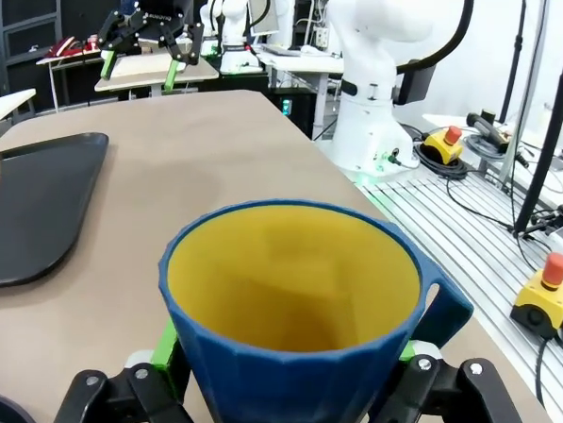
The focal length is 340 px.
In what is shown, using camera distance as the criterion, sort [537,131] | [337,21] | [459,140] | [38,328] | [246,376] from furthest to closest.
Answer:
[537,131] > [459,140] > [337,21] > [38,328] > [246,376]

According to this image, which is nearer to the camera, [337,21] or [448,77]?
[337,21]

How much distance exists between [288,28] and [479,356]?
10.776 ft

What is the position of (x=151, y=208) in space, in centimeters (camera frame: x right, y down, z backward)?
(-13.5, -0.4, -33.6)

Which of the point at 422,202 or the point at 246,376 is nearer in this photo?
the point at 246,376

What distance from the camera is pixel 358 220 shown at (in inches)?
4.80

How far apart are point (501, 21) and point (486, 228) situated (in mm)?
2311

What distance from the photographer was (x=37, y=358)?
174 mm

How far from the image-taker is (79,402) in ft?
0.239

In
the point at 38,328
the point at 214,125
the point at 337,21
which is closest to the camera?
the point at 38,328

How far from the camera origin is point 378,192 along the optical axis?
2.205 ft

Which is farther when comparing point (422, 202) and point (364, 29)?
point (422, 202)

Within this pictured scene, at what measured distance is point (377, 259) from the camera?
114 millimetres

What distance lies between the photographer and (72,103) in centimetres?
376.7

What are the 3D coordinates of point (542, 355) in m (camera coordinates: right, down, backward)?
(0.348, 0.189, -0.328)

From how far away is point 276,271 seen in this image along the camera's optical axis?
13.9 cm

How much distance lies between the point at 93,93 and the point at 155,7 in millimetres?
4308

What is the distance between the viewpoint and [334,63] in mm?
1851

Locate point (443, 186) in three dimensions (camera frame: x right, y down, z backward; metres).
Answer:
(0.369, -0.058, -0.717)

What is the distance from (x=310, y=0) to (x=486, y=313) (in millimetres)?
4176

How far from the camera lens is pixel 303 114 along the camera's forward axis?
2732mm

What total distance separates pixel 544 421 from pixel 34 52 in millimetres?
5160

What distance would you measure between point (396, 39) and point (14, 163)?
27.16 inches
